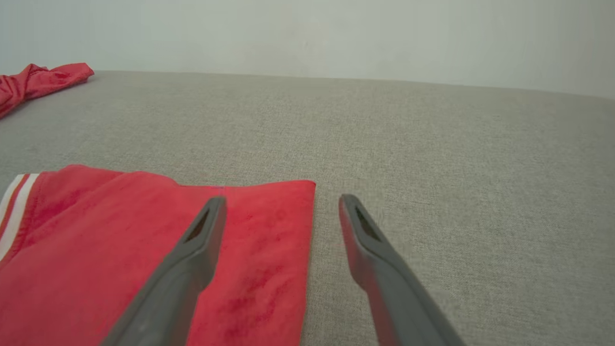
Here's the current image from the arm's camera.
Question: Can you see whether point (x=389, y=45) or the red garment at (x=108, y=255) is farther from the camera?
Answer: Point (x=389, y=45)

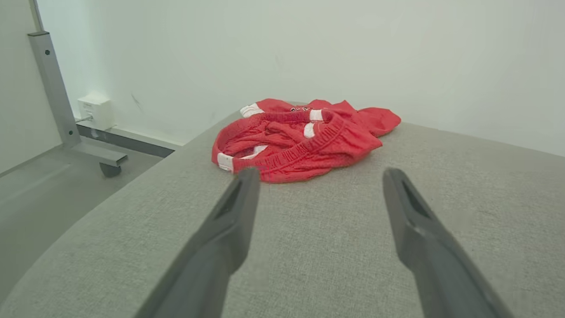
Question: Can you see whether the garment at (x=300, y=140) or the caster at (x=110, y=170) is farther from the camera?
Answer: The caster

